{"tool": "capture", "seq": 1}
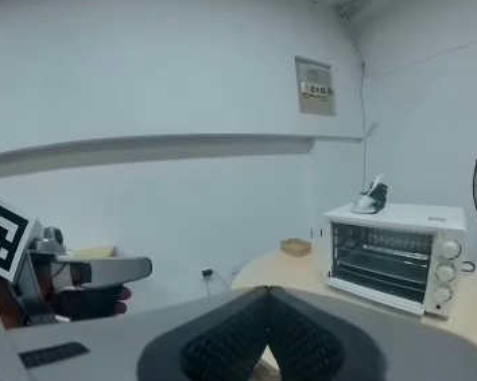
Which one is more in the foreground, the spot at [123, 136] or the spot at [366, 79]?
the spot at [123, 136]
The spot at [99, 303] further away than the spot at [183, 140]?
nope
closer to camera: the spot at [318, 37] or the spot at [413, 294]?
the spot at [413, 294]
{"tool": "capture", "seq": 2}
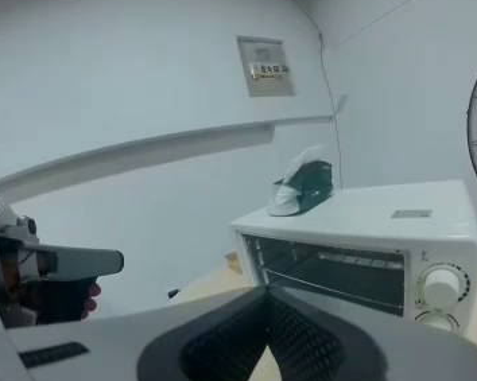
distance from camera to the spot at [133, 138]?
4.0 feet
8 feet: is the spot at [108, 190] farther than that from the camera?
nope
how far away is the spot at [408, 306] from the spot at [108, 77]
5.5 feet
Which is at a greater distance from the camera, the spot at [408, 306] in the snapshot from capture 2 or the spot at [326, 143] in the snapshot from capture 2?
the spot at [326, 143] in the snapshot from capture 2
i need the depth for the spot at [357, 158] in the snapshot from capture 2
5.3 feet
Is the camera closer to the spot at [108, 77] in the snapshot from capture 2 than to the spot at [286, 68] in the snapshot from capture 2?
yep
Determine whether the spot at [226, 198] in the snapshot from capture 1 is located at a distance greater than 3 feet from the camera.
yep
